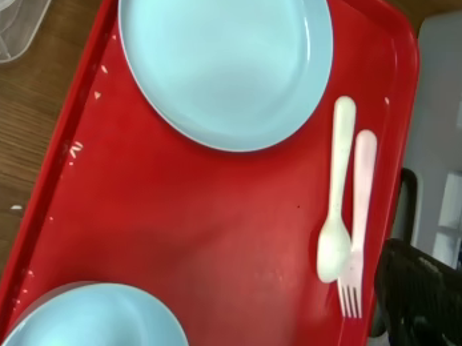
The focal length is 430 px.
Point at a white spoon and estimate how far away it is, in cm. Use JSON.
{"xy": [333, 245], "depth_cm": 35.8}
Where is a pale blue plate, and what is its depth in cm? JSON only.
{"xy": [227, 21], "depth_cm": 34.2}
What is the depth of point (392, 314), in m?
0.088
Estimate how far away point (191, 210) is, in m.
0.318
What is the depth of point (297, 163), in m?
0.360
